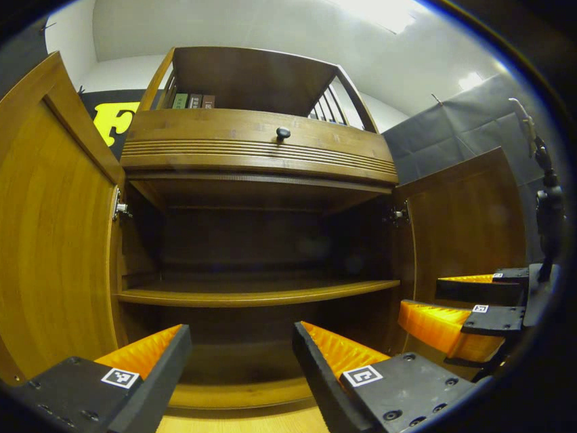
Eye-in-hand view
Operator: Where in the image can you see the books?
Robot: <193, 101>
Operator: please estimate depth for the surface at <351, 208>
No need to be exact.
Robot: About 25 inches.
